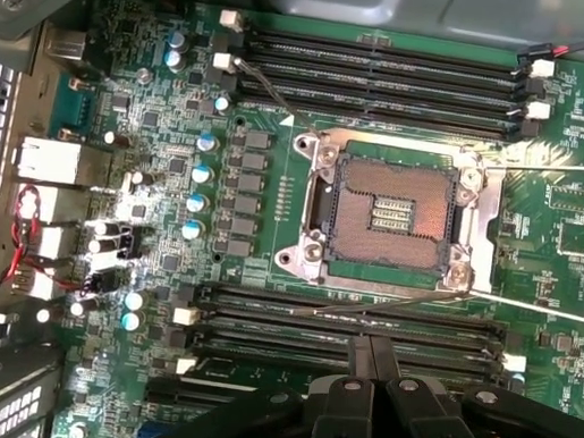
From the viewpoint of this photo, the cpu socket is 216 millimeters away.
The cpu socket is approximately 85 millimeters in width.
